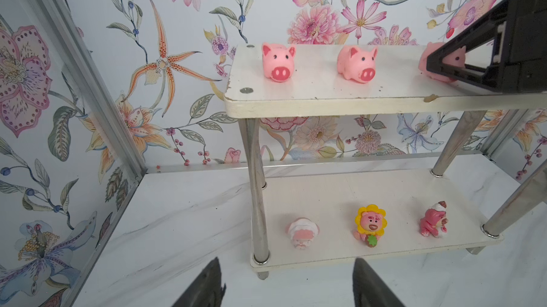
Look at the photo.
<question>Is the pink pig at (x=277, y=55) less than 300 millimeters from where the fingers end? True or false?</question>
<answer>true</answer>
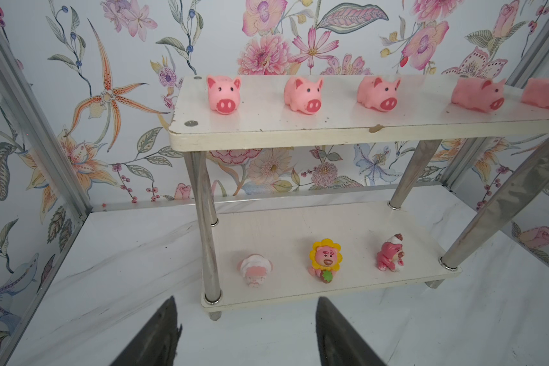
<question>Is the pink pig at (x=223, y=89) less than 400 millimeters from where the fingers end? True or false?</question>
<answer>true</answer>
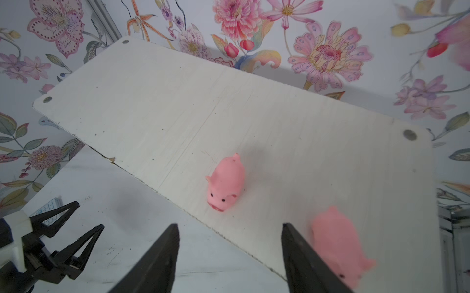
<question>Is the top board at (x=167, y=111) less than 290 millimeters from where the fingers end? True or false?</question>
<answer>true</answer>
